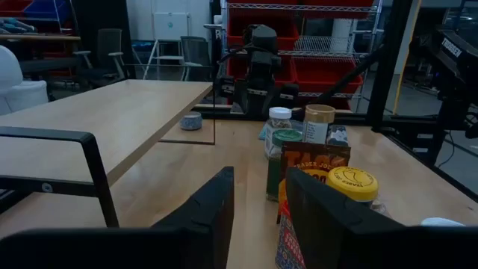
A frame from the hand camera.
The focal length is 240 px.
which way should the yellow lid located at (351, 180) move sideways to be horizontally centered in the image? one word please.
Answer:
left
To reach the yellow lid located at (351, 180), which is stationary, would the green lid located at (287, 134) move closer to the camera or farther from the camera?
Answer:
closer
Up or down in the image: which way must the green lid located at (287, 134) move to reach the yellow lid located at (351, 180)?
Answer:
down
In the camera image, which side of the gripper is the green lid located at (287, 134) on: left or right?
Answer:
right
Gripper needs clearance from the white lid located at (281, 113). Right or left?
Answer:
left
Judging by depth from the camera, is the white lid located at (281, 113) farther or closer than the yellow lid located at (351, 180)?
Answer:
farther
